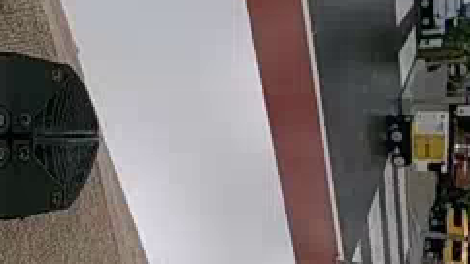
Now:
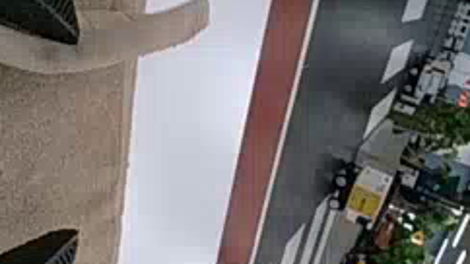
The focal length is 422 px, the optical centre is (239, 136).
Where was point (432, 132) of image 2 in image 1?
[468, 55]
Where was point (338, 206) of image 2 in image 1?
[405, 162]
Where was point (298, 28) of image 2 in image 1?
out of view
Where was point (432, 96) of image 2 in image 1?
[453, 19]
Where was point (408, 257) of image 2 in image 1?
out of view
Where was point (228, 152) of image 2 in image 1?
[241, 60]
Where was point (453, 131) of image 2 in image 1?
out of view
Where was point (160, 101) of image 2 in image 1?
out of view
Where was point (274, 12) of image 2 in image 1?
out of view
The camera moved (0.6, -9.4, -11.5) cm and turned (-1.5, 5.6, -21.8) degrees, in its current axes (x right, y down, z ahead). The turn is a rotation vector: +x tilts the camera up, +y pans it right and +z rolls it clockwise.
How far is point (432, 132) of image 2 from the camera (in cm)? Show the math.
In image 1: (468, 55)
Lens distortion: small
With the camera's turn undone = (468, 55) rotated by (1.5, -5.6, 21.8) degrees = (433, 127)
Parallax in y = 127 - 132 = -5 px, too small to triangulate
Estimated depth ≈ 832.4 cm
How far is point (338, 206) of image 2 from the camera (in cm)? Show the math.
In image 1: (405, 162)
Lens distortion: small
With the camera's turn undone = (405, 162) rotated by (1.5, -5.6, 21.8) degrees = (341, 201)
Parallax in y = 201 - 206 = -5 px, too small to triangulate
Estimated depth ≈ 582.5 cm
